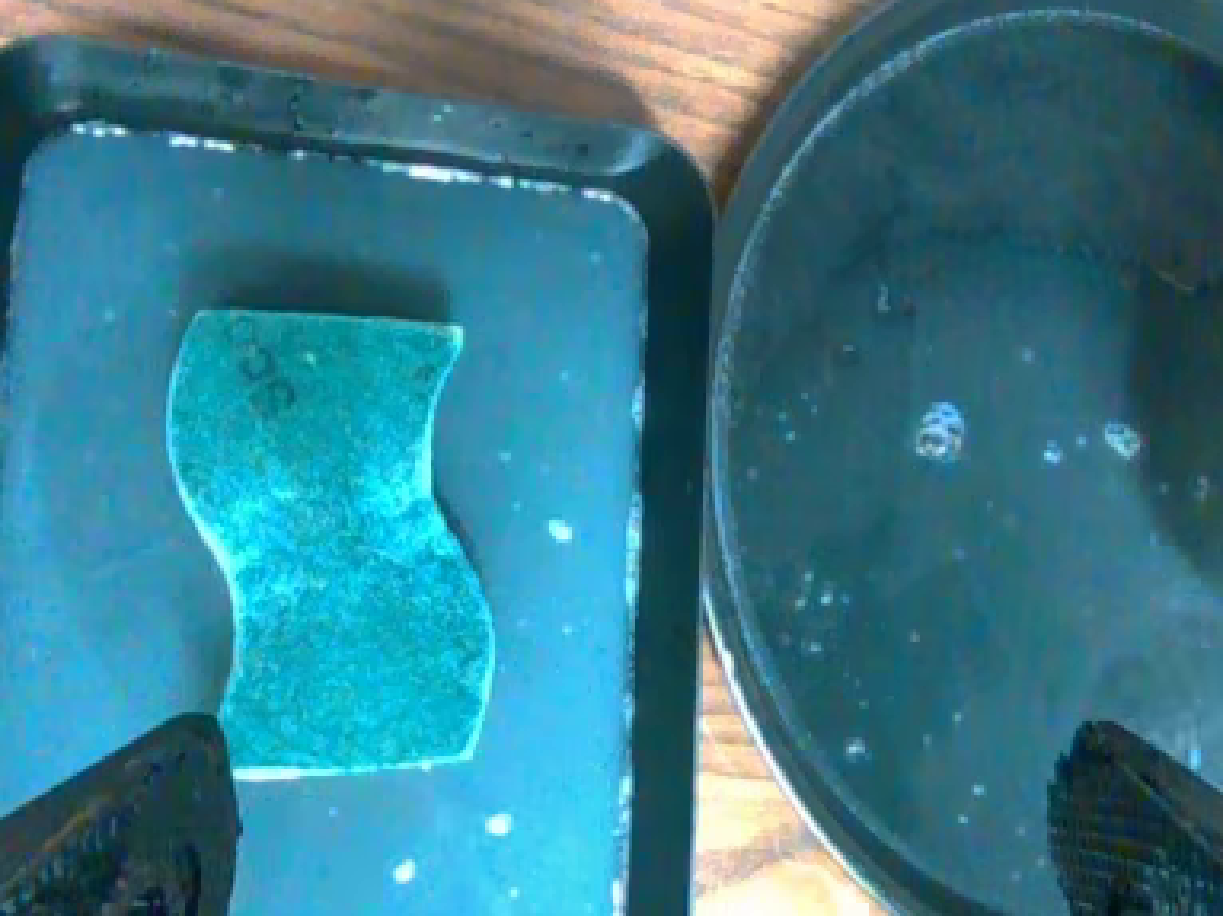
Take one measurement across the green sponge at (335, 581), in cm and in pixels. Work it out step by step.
True span ≈ 11.7 cm
Edges: (307, 313), (355, 773)
Span in pixels = √((355 - 307)² + (773 - 313)²) = 462 px
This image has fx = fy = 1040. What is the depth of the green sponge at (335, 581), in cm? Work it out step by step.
Distance = focal length · true span / span in pixels = 1040 · 11.7 / 462 = 26.3 cm
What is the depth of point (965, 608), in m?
0.345
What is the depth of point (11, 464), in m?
0.261
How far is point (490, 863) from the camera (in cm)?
29.2
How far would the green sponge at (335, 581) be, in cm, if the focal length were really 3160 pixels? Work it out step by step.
Distance = focal length · true span / span in pixels = 3160 · 11.7 / 462 = 80.0 cm
